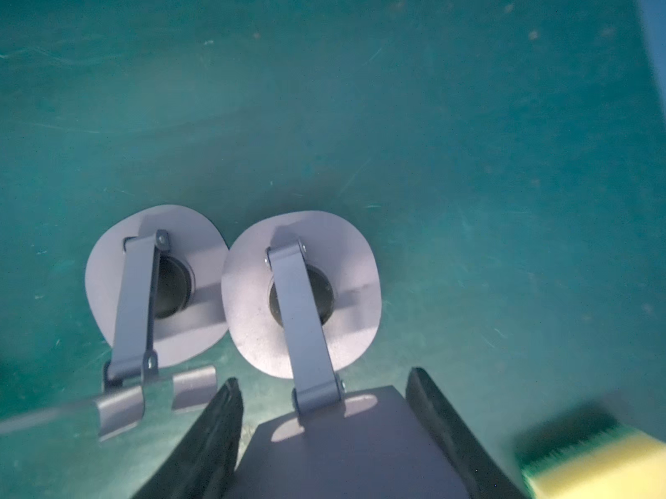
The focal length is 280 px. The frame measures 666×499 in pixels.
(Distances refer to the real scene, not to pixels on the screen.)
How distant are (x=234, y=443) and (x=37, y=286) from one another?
0.154m

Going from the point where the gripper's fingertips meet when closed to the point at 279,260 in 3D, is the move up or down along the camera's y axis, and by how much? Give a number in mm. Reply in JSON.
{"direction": "up", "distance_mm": 40}

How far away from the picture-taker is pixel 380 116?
163mm

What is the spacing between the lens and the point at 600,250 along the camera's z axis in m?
0.179

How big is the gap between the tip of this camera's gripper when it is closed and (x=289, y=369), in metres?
0.056

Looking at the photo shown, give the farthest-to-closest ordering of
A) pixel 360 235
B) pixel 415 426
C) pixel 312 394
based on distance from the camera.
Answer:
pixel 360 235 → pixel 312 394 → pixel 415 426

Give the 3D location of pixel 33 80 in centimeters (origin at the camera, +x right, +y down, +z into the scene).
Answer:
(-17.2, -9.0, 14.4)

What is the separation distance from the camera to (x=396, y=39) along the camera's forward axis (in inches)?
6.36

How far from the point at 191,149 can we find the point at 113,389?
0.116 meters

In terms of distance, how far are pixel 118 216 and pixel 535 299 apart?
0.248 meters

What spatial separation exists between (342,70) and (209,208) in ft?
0.355

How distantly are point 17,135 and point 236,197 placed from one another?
12.9 centimetres

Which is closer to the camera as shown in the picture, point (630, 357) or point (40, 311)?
point (40, 311)

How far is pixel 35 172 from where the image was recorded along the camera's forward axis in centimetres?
14.7

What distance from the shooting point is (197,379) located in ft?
0.438

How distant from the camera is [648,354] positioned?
0.184m

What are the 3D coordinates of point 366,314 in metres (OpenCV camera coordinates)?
(0.017, 0.031, 0.150)

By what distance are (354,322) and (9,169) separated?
20.9 cm

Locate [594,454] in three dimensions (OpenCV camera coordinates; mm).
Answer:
(142, 104, 170)

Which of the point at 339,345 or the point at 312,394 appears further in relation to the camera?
the point at 339,345

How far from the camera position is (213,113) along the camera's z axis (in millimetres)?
154

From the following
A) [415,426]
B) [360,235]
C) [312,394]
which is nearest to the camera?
[415,426]

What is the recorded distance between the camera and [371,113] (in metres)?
0.162

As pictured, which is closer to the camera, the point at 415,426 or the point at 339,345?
the point at 415,426

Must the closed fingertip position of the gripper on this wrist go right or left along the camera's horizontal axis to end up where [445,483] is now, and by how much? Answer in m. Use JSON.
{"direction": "right", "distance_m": 0.027}

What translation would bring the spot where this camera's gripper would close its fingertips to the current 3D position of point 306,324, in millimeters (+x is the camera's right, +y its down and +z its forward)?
(-4, -16, 17)

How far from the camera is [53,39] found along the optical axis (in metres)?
0.144
